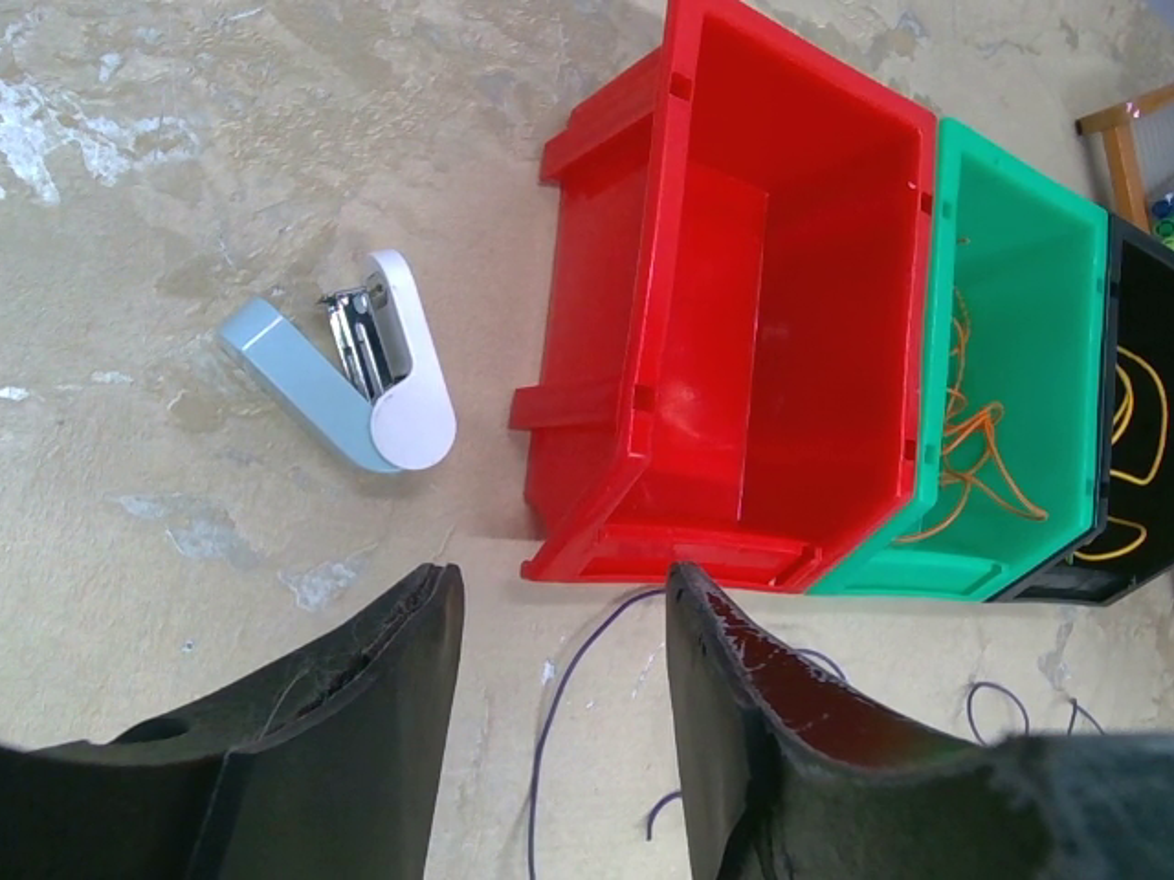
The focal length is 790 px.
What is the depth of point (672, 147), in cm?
21.7
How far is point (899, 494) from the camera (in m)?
0.27
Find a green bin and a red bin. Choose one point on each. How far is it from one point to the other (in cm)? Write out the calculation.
Green bin: at (1020, 233), depth ≈ 35.0 cm
Red bin: at (718, 413), depth ≈ 32.7 cm
Difference in the image plane ≈ 16.1 cm
Depth difference = 35.0 − 32.7 = 2.3 cm
Straight-line distance = √(difference in the image plane² + depth difference²) = √(16.1² + 2.3²) = 16.3 cm
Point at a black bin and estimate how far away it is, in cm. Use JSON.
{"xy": [1154, 532], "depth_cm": 41.2}
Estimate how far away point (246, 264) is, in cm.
23.3
